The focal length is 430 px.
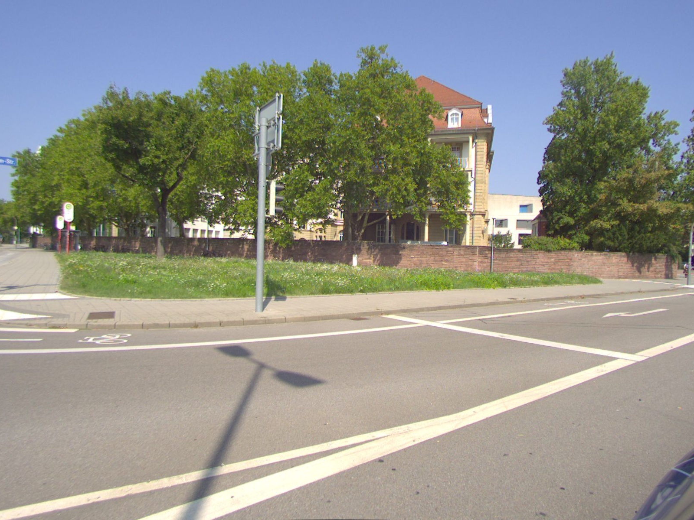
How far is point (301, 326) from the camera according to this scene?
30.8 feet

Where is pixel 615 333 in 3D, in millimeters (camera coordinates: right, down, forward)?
(5821, 1531, 9467)

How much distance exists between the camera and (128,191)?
4294 centimetres

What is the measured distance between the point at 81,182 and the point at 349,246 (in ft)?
126

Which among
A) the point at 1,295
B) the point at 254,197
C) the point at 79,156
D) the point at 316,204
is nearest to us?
the point at 1,295

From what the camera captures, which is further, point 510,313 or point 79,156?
point 79,156

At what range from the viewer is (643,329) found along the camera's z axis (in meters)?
9.93

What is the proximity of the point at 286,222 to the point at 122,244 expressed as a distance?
2488 cm

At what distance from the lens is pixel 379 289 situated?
16021 millimetres

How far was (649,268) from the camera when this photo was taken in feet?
131

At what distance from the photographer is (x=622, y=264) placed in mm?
38529

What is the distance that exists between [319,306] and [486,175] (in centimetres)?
4212

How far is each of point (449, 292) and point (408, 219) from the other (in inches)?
1387

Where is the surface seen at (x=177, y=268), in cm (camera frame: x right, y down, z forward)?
(-712, 34, 1798)

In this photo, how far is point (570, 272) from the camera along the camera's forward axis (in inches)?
1207

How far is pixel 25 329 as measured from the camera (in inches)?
308

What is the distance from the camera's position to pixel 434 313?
40.1ft

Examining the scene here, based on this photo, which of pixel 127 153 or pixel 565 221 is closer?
pixel 127 153

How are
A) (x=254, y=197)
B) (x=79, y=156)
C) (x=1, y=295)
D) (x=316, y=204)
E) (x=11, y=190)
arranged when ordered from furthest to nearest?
(x=11, y=190)
(x=79, y=156)
(x=254, y=197)
(x=316, y=204)
(x=1, y=295)

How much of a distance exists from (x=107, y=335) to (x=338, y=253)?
33.1 meters

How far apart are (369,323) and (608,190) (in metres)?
39.5

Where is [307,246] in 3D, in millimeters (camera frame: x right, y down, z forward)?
(-3859, -1262, 41621)

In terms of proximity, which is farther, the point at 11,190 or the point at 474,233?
the point at 11,190
